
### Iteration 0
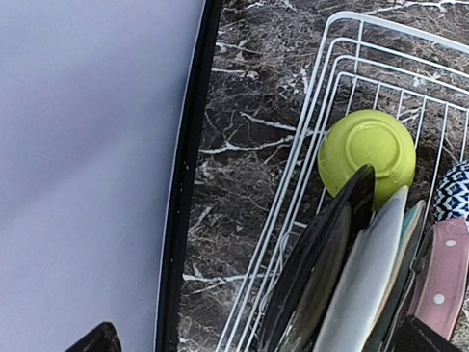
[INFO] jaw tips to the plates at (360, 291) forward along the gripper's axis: 6 centimetres
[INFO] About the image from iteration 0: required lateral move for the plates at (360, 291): right

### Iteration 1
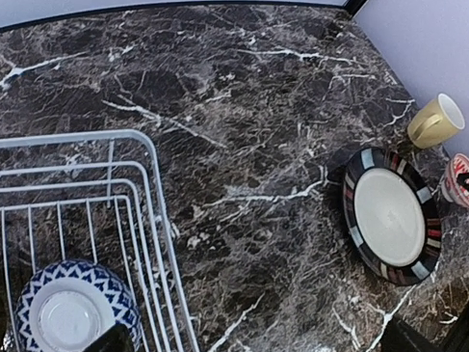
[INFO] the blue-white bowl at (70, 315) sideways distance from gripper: 13 centimetres to the left

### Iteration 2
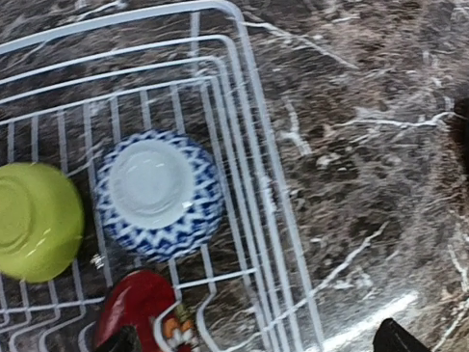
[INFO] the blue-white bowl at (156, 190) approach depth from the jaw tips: 14 centimetres

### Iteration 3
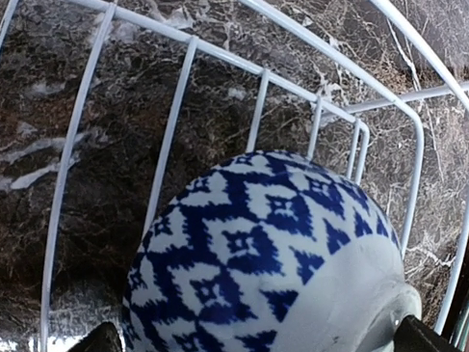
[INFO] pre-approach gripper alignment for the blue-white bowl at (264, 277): 0 centimetres to the right, 4 centimetres up
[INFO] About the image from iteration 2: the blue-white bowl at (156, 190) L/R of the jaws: left
